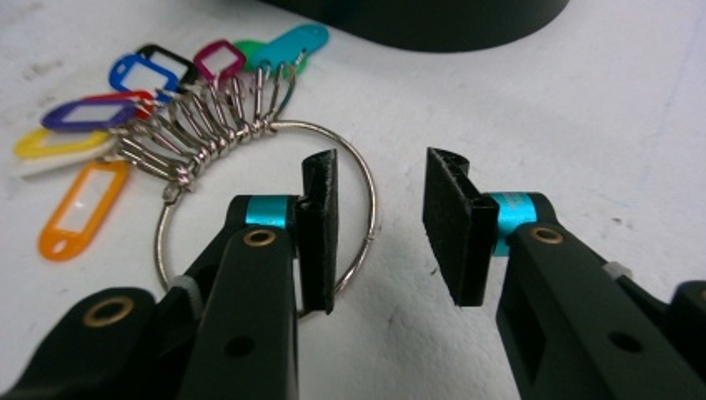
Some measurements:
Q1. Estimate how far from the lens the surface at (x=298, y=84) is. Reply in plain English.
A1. Close to 17.8 cm.

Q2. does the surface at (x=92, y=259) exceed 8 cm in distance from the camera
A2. Yes

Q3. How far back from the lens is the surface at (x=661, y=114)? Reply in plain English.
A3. 14.9 cm, roughly.

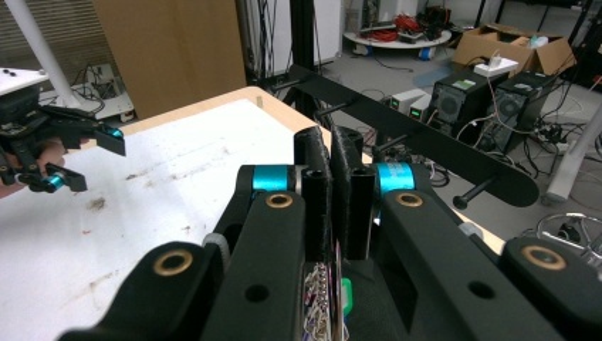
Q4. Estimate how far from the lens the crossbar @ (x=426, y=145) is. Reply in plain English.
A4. Close to 23.2 cm.

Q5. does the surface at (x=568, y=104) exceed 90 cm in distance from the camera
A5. Yes

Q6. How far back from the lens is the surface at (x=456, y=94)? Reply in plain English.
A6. 140.3 cm, roughly.

